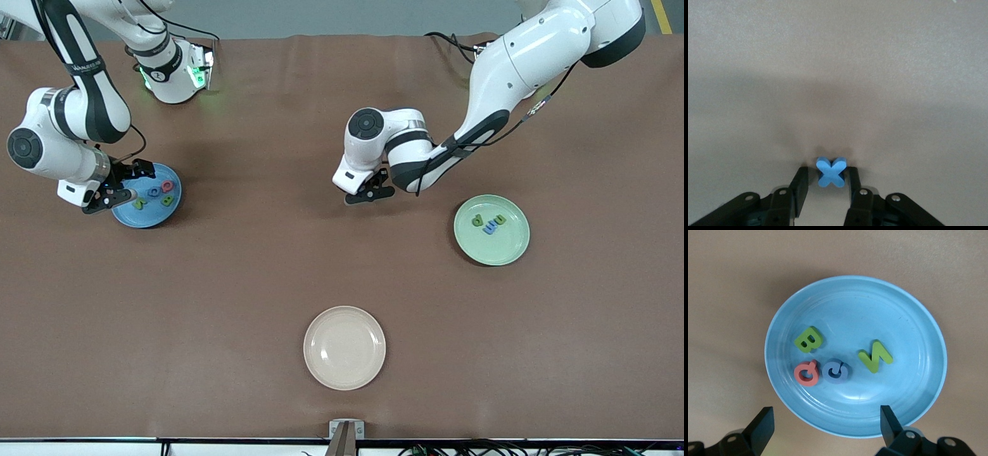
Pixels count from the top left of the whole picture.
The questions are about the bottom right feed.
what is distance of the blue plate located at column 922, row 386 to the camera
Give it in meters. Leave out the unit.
0.204
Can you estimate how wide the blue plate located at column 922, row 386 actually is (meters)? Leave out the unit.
0.193
